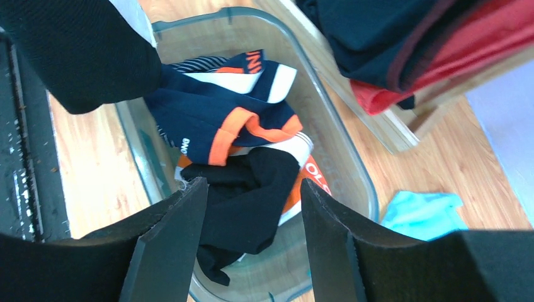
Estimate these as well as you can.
how far is the hand from the teal cloth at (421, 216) at the finger tips
Answer in centimeters.
35
